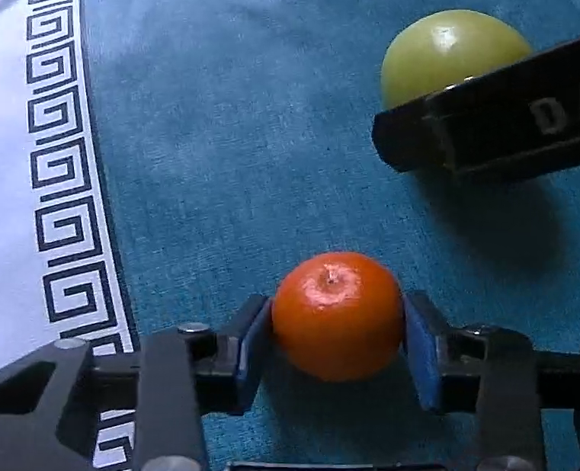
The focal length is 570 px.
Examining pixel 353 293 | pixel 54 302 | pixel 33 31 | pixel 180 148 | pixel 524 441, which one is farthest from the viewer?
pixel 33 31

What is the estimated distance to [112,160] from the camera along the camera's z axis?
19.3 cm

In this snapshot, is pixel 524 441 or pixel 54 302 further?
pixel 54 302

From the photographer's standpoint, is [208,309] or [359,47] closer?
[208,309]

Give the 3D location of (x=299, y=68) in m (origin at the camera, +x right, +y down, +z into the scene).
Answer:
(0.003, -0.064, 0.214)

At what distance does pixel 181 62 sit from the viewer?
213 millimetres

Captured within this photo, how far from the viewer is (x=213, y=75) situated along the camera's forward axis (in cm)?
21.1

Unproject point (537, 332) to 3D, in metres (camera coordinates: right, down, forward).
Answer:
(0.080, 0.033, 0.173)

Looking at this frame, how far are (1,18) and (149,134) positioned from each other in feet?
0.335

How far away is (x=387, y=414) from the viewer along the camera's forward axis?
0.161m

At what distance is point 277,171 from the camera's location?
19.4cm

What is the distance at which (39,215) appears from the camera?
183mm

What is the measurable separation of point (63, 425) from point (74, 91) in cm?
15.9

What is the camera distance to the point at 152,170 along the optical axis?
19.2 cm

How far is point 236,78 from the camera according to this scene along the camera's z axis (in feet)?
0.691

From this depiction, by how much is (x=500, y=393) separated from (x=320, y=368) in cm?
6.6

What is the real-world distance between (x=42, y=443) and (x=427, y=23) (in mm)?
160

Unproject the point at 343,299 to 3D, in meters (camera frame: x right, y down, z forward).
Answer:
(0.013, 0.015, 0.136)

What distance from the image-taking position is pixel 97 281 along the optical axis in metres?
0.175

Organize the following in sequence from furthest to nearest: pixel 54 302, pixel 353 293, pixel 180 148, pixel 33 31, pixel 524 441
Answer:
1. pixel 33 31
2. pixel 180 148
3. pixel 54 302
4. pixel 353 293
5. pixel 524 441

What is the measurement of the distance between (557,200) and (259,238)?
0.359 ft

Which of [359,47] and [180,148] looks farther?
[359,47]

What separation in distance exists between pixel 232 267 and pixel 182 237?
19 mm
